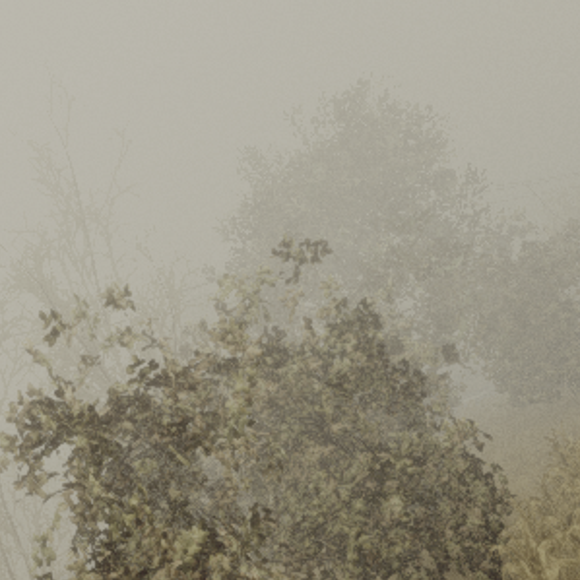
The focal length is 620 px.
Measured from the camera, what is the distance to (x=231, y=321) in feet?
23.8

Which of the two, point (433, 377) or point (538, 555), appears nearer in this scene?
point (538, 555)

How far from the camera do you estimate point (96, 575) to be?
573cm

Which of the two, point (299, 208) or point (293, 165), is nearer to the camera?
point (299, 208)

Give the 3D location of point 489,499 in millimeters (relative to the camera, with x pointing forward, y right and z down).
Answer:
(10629, 3061, 3412)

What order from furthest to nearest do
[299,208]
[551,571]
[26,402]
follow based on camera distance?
[299,208] > [551,571] > [26,402]

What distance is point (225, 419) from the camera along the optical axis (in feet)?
22.5

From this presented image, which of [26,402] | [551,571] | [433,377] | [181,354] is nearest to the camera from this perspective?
[26,402]

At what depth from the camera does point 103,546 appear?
5797mm

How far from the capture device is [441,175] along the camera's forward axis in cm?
2403

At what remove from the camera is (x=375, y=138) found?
81.6ft

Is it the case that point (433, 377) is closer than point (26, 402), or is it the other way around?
point (26, 402)

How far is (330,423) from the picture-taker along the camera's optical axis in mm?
9372

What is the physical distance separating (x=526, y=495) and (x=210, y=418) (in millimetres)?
9048

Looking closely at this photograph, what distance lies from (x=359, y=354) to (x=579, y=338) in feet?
57.0

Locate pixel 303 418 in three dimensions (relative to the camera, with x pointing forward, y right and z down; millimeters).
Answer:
(10870, 139, 2248)

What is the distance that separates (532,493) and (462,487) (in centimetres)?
534

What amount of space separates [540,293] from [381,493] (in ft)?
57.2

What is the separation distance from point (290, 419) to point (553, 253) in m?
17.4

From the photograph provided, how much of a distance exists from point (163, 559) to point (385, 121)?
21.5 meters

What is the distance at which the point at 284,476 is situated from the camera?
11.0m

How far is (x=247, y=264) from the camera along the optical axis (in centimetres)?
2406

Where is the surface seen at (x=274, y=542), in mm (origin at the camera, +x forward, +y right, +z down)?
(10786, -344, 4449)
